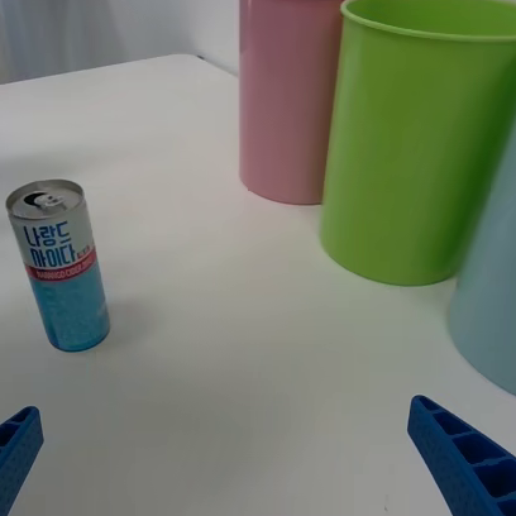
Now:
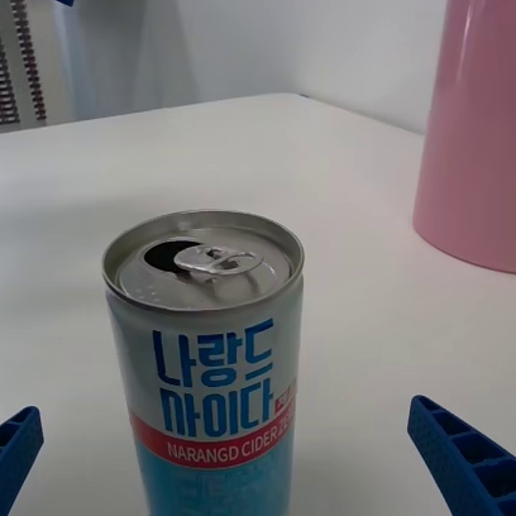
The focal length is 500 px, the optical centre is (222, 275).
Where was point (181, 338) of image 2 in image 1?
[33, 228]
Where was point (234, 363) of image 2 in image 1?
[54, 237]
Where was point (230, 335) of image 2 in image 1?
[50, 226]
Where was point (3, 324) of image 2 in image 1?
out of view
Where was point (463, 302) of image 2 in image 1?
[246, 221]
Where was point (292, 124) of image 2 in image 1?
[182, 87]
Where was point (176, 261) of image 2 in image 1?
[35, 201]
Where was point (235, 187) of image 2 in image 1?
[125, 144]
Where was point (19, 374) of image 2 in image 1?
out of view
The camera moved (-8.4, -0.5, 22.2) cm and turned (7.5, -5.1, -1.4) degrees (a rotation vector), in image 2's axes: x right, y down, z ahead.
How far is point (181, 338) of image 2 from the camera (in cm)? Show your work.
In image 1: (33, 228)
Lens distortion: small
With the camera's turn undone = (33, 228) rotated by (-7.5, 5.1, 1.4) degrees = (83, 290)
Shift in x = 83 - 181 = -98 px
Pixels from centre = 83 - 222 = -139 px
Depth = (focal length · move right - pixels from centre · move ahead) / shift = (500 · (-8.4) - (-139) · 22.2) / (-98) = (-4200 - (-3085.8)) / (-98) = -1114.2 / (-98) = 11.4 cm
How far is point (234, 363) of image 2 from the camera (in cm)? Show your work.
In image 1: (54, 237)
Lens distortion: small
With the camera's turn undone = (54, 237) rotated by (-7.5, 5.1, 1.4) degrees = (103, 299)
Shift in x = 103 - 234 = -131 px
Pixels from centre = 103 - 222 = -119 px
Depth = (focal length · move right - pixels from centre · move ahead) / shift = (500 · (-8.4) - (-119) · 22.2) / (-131) = (-4200 - (-2641.8)) / (-131) = -1558.2 / (-131) = 11.9 cm
